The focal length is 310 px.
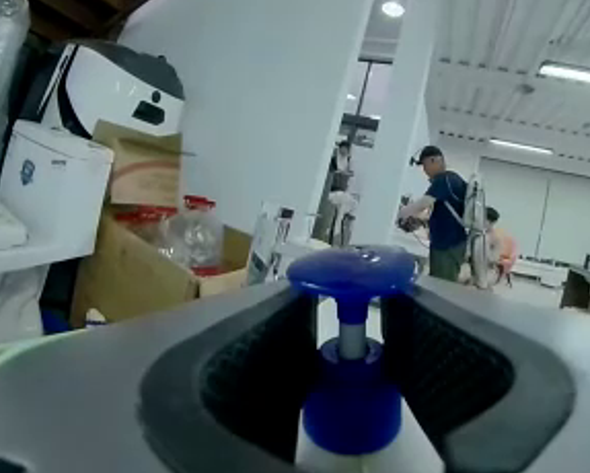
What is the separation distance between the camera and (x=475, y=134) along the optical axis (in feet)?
13.822

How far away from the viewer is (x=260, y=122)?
131.3 centimetres

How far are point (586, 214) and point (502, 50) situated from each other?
10.840 feet

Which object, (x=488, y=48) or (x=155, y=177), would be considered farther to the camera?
(x=488, y=48)

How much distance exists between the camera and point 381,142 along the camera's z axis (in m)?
1.924

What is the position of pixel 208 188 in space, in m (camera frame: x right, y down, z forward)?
(-0.399, -0.208, 1.429)

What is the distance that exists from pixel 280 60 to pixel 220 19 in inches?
19.75

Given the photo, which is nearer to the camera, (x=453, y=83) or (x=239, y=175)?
(x=239, y=175)

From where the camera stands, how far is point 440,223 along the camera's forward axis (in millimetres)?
2371

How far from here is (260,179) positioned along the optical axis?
1.331 metres

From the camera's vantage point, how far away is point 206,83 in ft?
4.656

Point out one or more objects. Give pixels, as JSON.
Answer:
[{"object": "soap dispenser", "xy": [350, 426]}]

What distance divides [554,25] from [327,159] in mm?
2543

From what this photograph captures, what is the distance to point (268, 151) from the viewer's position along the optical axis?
1308 mm

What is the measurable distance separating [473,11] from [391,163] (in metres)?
1.721

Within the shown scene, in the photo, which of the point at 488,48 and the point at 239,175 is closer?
the point at 239,175

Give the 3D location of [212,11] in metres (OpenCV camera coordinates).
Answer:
(-0.508, -1.191, 1.403)

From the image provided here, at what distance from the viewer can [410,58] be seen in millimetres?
1791
